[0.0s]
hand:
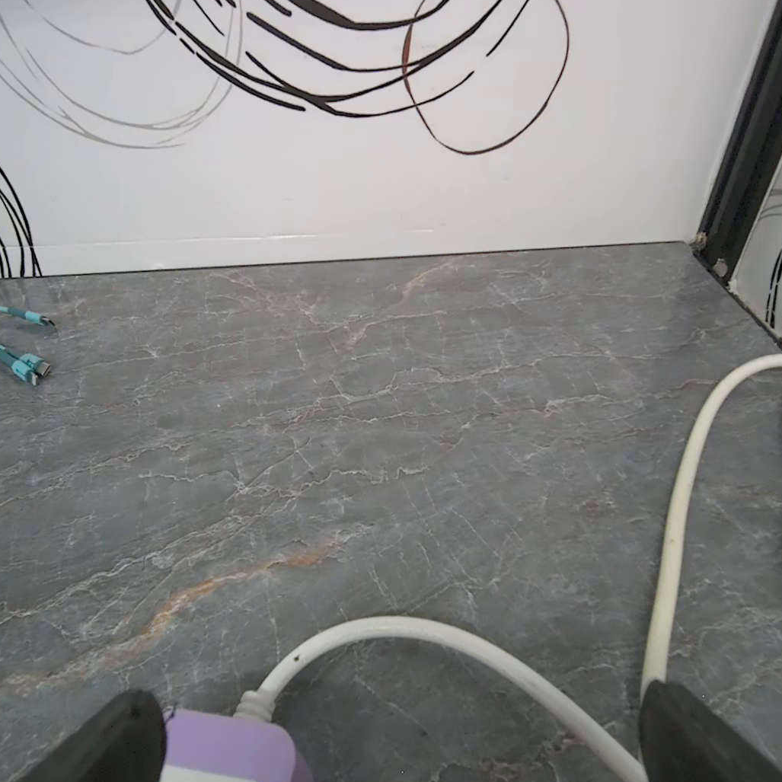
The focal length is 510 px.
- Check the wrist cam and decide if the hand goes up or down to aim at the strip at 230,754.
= down
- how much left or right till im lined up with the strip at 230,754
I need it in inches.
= left 1.9
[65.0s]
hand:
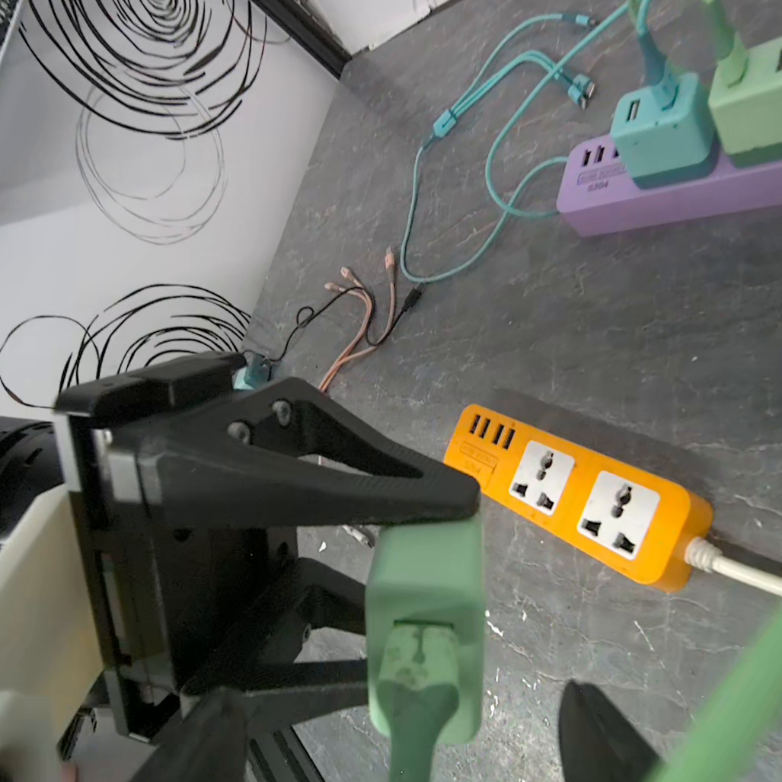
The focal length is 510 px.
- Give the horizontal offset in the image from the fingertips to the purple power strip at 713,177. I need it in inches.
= right 6.8
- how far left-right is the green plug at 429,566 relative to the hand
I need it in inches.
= right 0.3
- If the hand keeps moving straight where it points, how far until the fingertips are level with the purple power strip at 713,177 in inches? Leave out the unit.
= 9.3
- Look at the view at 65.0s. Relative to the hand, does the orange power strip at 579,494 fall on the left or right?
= right
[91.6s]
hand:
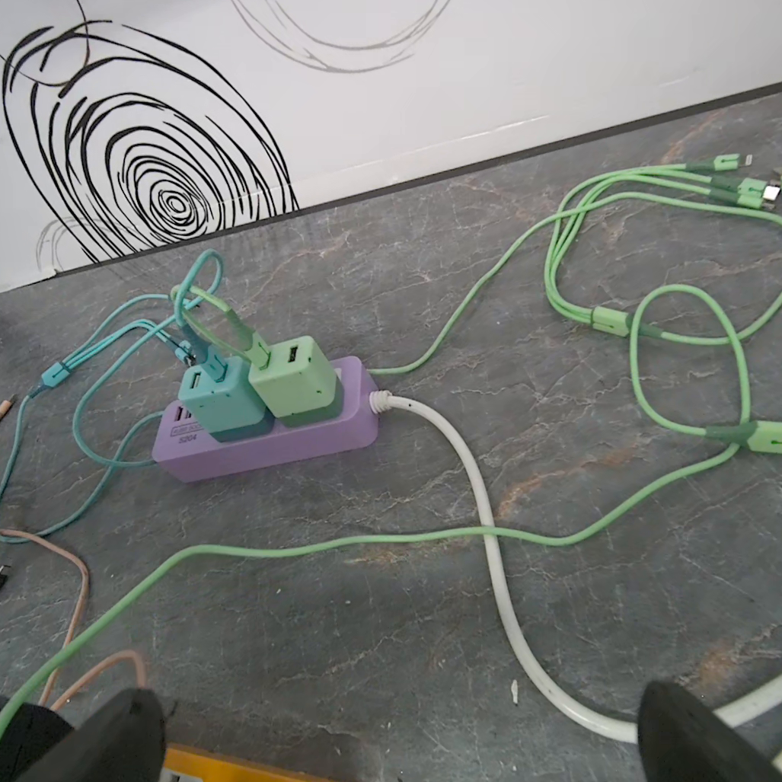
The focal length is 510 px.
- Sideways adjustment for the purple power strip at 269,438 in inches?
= left 3.1
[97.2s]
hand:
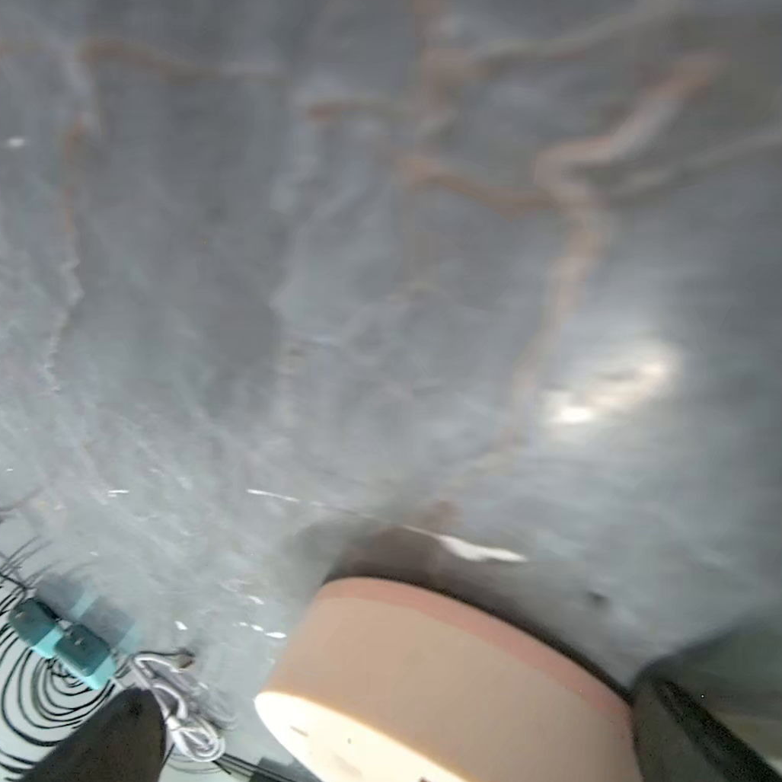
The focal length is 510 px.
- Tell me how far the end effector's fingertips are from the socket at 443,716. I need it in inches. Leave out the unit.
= 0.4
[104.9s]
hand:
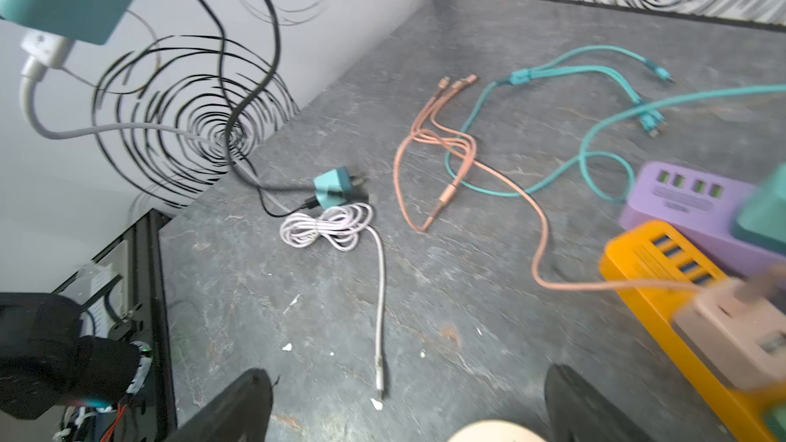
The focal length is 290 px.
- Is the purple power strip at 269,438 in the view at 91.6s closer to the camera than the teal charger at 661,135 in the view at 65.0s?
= Nope
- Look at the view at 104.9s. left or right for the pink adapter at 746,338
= right
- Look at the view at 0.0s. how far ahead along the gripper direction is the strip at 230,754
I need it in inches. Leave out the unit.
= 1.3
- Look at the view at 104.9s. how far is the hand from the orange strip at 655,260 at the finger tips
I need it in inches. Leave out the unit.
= 8.2
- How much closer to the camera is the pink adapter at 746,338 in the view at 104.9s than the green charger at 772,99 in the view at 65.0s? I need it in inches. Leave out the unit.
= 3.4
